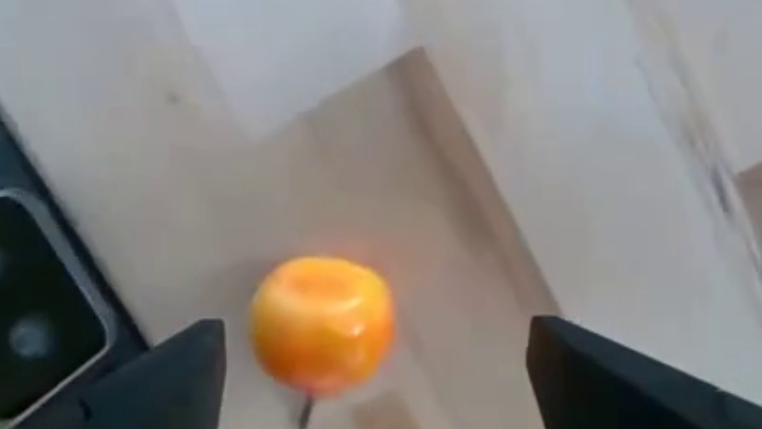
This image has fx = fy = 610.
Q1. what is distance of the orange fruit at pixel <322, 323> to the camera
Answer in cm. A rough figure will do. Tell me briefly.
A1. Seen from the camera, the orange fruit at pixel <322, 323> lies at a depth of 12cm.

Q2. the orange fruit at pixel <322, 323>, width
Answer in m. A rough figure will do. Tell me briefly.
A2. The orange fruit at pixel <322, 323> has a width of 0.03m.

